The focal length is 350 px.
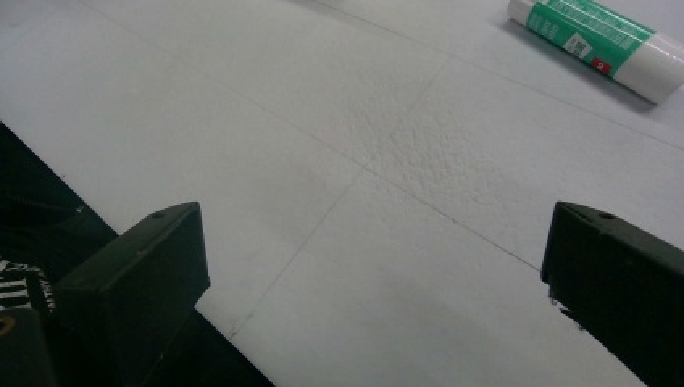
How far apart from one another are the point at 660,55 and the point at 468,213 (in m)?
0.119

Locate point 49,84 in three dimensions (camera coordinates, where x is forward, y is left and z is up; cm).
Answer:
(25.4, 21.3, 7.9)

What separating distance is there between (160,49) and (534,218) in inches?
10.52

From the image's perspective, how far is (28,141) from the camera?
234mm

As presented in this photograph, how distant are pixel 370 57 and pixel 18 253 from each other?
0.261m

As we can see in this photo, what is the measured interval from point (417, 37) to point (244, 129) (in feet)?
0.408

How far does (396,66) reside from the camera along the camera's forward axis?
0.217 metres

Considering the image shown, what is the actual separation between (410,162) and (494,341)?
0.094 metres

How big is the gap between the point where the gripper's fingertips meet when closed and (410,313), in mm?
71

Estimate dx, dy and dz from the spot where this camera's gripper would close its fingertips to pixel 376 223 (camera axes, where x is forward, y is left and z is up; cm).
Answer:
(6.6, -0.9, -0.9)

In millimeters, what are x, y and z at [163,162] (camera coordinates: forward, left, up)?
(212, 108, 19)

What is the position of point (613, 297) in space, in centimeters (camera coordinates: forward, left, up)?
(7.2, -5.7, -2.2)

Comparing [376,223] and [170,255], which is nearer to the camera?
[170,255]

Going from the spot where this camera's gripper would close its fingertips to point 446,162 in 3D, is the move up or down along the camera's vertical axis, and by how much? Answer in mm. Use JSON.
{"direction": "up", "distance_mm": 23}

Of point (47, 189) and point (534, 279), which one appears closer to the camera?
point (534, 279)

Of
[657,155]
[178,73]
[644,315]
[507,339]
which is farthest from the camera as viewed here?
[178,73]

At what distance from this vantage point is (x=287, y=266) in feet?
0.575

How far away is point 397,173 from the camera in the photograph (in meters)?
0.188

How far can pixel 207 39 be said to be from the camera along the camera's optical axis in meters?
0.250

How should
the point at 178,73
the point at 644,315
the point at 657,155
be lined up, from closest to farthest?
the point at 644,315 → the point at 657,155 → the point at 178,73

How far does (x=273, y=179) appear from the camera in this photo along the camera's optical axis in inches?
7.74

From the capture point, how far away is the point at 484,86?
203mm

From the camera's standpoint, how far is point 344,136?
0.202 metres

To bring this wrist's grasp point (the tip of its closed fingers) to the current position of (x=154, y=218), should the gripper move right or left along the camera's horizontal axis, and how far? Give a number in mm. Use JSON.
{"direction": "left", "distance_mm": 53}

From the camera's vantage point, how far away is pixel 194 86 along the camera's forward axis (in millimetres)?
234

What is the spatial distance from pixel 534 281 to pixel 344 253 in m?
0.088

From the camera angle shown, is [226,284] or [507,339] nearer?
[507,339]
